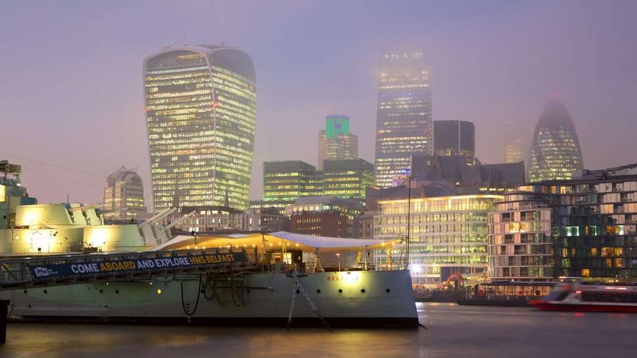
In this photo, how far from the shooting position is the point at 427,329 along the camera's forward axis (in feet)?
188

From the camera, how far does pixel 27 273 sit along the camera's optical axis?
44.5 metres

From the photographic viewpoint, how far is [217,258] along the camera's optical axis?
52281 mm

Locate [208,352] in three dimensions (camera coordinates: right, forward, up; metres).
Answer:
(-6.12, 41.84, -9.60)

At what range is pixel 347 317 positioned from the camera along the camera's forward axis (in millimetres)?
51750

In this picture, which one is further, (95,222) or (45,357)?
(95,222)

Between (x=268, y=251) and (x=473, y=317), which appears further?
(x=473, y=317)

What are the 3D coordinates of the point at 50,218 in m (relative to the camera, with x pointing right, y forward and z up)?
(-21.32, 60.16, -3.15)

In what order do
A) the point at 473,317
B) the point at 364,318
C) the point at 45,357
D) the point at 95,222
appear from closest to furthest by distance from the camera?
the point at 45,357, the point at 364,318, the point at 95,222, the point at 473,317

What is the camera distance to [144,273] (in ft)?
160

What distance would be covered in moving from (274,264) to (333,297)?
5653 mm

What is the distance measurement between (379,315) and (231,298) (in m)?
10.8

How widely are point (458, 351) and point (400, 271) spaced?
864 cm

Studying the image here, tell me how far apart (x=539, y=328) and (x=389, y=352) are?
80.7 feet

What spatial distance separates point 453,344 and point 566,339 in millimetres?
9346

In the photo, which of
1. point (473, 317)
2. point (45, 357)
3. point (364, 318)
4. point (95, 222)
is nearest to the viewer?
point (45, 357)

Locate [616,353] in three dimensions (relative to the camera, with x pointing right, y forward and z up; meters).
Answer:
(17.24, 43.66, -10.12)

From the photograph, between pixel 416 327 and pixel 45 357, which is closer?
pixel 45 357

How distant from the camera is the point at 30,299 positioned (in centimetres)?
5778

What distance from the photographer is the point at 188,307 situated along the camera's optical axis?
180 feet

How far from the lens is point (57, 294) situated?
57281mm

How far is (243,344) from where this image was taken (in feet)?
147

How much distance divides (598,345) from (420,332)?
458 inches
